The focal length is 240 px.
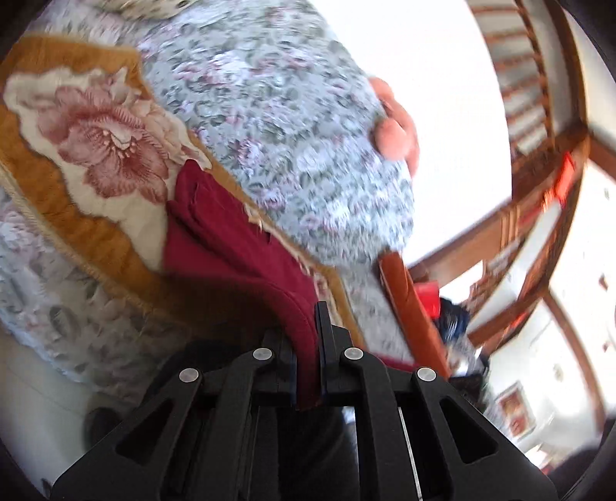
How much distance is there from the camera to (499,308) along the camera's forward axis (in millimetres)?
3375

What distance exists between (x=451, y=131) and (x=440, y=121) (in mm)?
102

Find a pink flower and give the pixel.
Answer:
(100,130)

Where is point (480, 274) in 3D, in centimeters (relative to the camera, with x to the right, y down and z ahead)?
(182.5, 22.7, 197.1)

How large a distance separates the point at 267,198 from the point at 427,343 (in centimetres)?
70.7

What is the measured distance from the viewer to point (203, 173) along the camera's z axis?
0.390 metres

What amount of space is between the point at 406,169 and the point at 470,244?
1.038m

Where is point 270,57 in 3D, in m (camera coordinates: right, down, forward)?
(-0.099, -0.563, 0.510)

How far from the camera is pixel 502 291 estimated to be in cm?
291.5

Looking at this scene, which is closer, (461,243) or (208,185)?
(208,185)

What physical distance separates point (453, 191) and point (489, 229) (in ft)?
1.875

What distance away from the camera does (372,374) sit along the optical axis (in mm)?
65

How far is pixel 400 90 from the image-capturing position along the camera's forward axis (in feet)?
2.603

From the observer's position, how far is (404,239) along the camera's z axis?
104.0cm

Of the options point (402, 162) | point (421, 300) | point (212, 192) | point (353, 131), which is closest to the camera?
point (212, 192)

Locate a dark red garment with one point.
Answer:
(230, 246)

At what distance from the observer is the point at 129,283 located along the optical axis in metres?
0.201

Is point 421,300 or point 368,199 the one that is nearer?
point 368,199

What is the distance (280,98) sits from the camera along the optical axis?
594 mm
